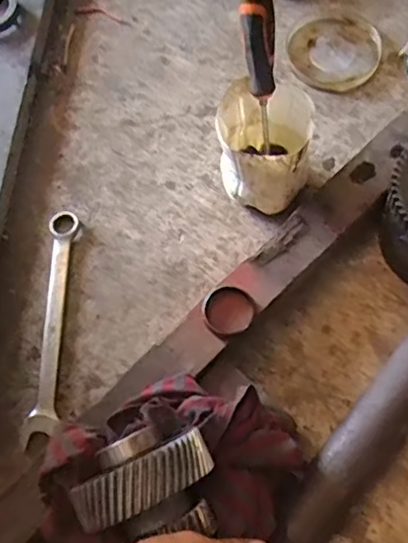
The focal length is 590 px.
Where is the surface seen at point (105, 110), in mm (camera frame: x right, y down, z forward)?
(-119, -195, 728)

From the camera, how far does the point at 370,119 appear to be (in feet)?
2.303

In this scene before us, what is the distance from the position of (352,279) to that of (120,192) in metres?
0.279

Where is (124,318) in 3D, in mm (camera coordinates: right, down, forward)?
(-82, 49, 628)

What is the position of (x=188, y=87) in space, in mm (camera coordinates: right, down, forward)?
(-18, -226, 733)

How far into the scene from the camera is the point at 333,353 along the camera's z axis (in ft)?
1.968

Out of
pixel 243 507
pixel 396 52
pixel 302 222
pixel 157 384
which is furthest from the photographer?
pixel 396 52

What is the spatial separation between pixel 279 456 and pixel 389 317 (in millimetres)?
204

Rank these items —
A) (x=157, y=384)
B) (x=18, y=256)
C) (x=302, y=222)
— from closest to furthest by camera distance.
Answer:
(x=157, y=384) → (x=302, y=222) → (x=18, y=256)

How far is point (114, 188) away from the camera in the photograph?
27.14 inches

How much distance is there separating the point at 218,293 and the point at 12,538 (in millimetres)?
272

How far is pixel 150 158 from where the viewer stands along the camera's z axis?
0.701 m

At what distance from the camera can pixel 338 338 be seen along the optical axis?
1.992 ft

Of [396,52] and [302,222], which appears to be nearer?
[302,222]

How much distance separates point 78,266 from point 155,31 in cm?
33.8

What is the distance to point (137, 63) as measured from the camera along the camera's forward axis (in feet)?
2.483

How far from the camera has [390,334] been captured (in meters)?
0.604

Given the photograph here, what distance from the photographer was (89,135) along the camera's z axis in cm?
71.7

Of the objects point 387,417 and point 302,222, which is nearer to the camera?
point 387,417

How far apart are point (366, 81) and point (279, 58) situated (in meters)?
0.112

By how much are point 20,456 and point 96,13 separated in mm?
559

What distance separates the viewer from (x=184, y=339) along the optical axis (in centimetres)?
56.5

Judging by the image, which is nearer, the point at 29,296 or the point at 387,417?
the point at 387,417
